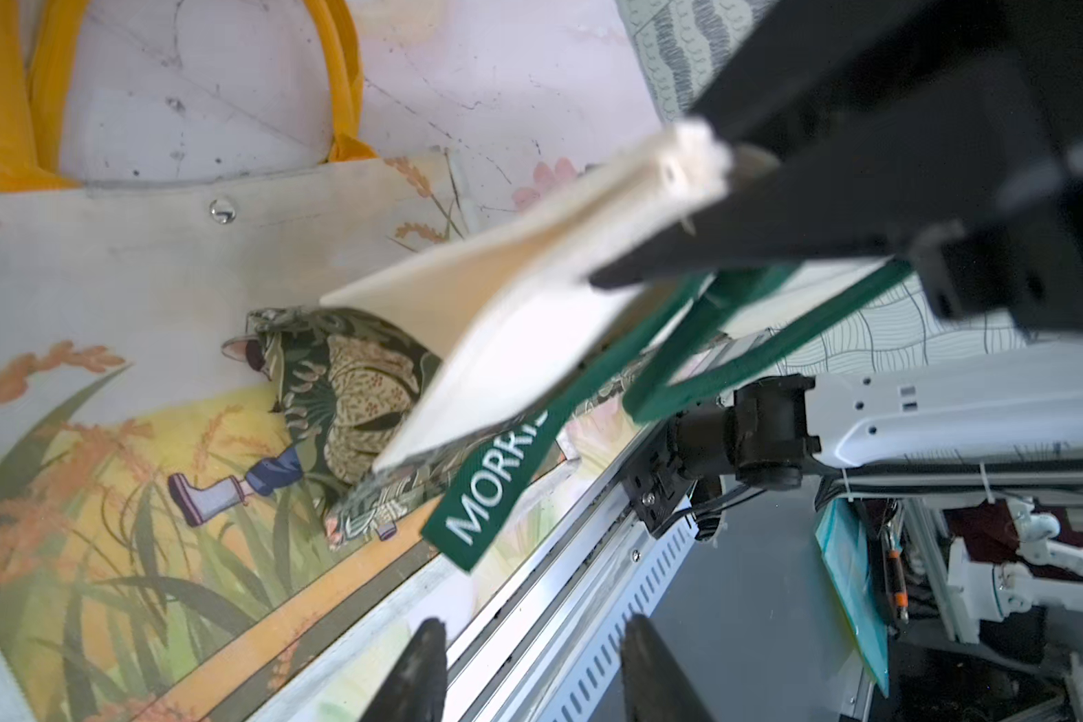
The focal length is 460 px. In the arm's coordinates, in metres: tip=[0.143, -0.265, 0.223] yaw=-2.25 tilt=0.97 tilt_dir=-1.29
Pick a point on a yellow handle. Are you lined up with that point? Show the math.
Yellow handle: at (15, 102)
Spot straight below the gripper: (294, 568)
Gap right in the picture ≈ -0.136 m
Gap up in the picture ≈ 0.182 m
Picture right, in the arm's axes = (cos(yaw), sin(yaw)) = (cos(-2.25), sin(-2.25)) = (-0.628, -0.778)
Picture up, in the arm's axes = (-sin(yaw), cos(yaw)) = (0.778, -0.628)
Move = gap right × picture right + gap up × picture up = -0.136 × (-0.628, -0.778) + 0.182 × (0.778, -0.628) = (0.227, -0.008) m
New position = tip + move = (0.143, -0.265) + (0.227, -0.008) = (0.370, -0.273) m
Distance to move = √(0.227² + (-0.008)²) = 0.227 m
Lined up (within 0.02 m)? 0.227 ≥ 0.02, so no
